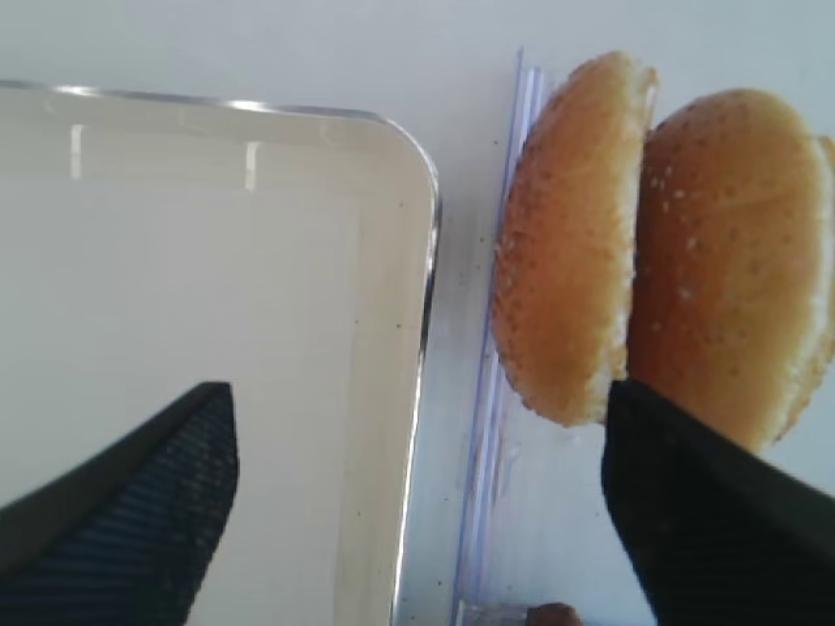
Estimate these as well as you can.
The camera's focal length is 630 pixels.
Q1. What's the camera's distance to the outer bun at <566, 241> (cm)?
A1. Close to 13.1 cm.

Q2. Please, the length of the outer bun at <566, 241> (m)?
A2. Best guess, 0.083 m.

